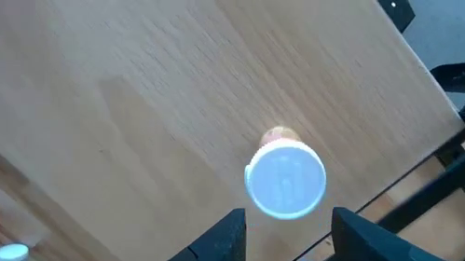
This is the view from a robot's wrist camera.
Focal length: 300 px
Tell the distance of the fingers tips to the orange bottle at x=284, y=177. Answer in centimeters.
2.0 centimeters
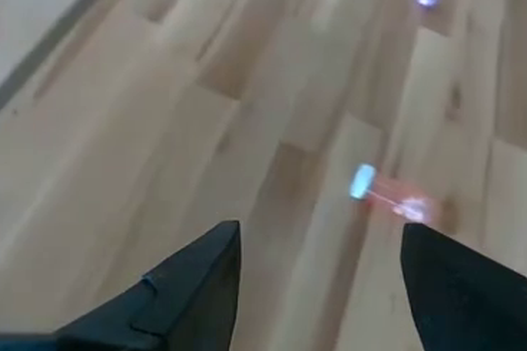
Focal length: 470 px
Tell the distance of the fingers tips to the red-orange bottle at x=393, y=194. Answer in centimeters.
27.6 centimeters
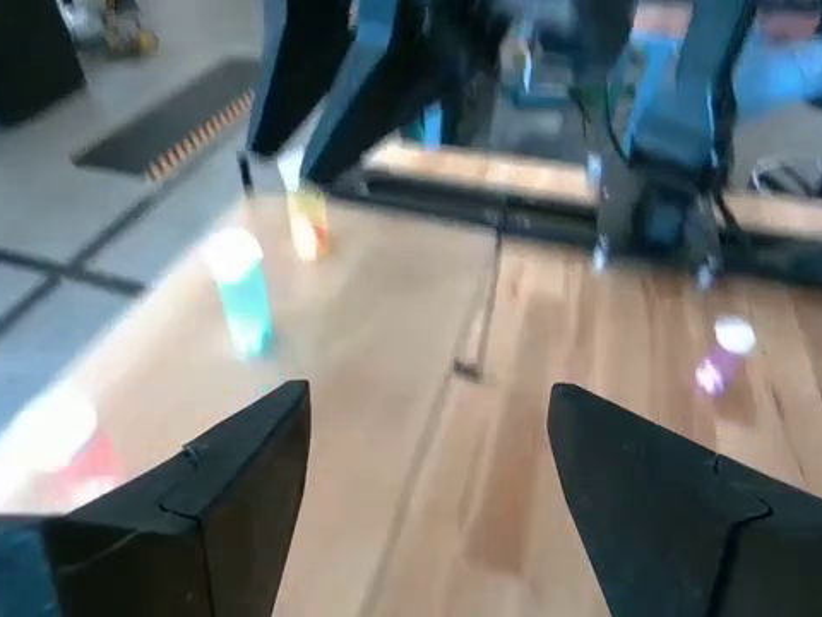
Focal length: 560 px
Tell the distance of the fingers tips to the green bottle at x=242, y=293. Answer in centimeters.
19.2 centimeters
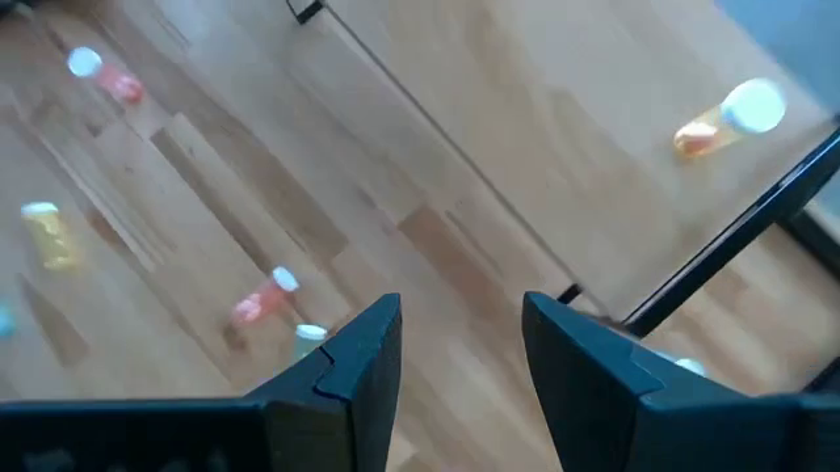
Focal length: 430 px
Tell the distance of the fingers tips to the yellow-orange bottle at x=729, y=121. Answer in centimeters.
20.2 centimeters
